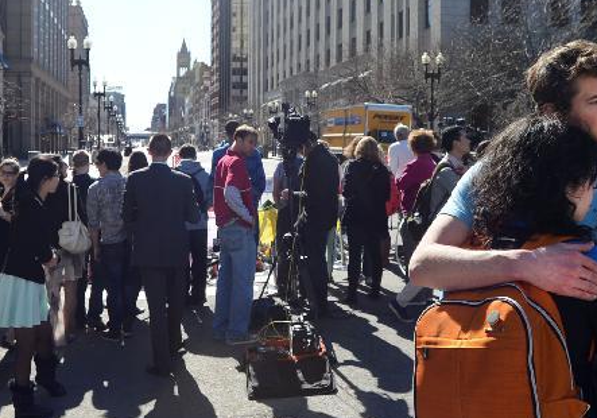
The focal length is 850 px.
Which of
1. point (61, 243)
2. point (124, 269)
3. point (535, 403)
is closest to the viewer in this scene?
point (535, 403)

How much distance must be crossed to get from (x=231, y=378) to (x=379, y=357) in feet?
4.96

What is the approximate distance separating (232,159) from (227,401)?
3055 mm

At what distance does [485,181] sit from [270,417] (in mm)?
4500

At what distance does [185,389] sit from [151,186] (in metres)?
1.87

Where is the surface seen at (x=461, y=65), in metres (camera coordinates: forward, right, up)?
(49.00, 9.31, 8.18)

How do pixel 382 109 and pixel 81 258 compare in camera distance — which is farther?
pixel 382 109

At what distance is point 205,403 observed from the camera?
6.70 meters

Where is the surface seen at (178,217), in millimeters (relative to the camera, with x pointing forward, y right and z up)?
(7683, -1089, -82)

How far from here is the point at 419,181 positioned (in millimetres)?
11572

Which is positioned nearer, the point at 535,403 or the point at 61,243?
the point at 535,403

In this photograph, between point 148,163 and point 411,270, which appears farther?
point 148,163

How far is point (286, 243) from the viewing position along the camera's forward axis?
1046 cm

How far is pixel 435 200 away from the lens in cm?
933

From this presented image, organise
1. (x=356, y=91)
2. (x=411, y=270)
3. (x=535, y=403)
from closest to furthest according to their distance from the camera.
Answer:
(x=535, y=403), (x=411, y=270), (x=356, y=91)

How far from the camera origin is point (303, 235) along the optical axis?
33.2ft

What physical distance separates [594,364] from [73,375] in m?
6.28

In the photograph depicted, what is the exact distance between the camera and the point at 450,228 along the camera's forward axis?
231cm

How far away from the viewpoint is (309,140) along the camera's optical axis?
33.5 feet

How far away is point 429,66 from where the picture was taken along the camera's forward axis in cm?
4328

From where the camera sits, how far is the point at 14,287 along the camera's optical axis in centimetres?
649

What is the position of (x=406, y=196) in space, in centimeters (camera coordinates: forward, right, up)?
(1181, 149, 17)

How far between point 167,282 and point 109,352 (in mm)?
1317
